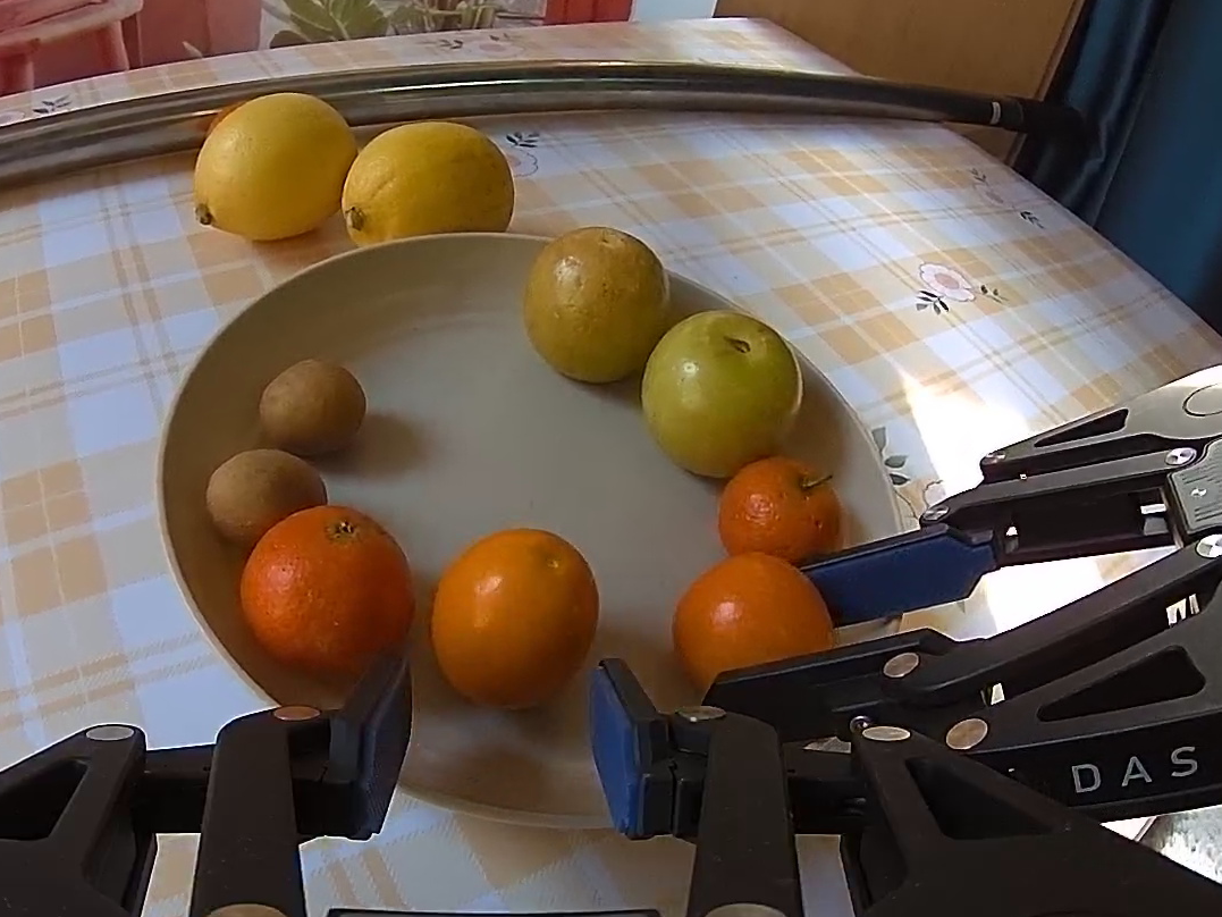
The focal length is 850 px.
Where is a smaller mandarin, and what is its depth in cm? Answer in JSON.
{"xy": [778, 509], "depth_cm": 21.0}
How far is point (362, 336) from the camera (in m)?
0.261
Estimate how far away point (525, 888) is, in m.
0.167
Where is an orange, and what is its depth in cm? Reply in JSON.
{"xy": [514, 616], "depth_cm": 16.5}
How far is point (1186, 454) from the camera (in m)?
0.141
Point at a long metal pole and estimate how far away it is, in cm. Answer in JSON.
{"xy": [398, 89], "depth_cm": 36.9}
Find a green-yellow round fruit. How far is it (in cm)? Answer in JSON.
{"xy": [722, 395], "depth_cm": 22.4}
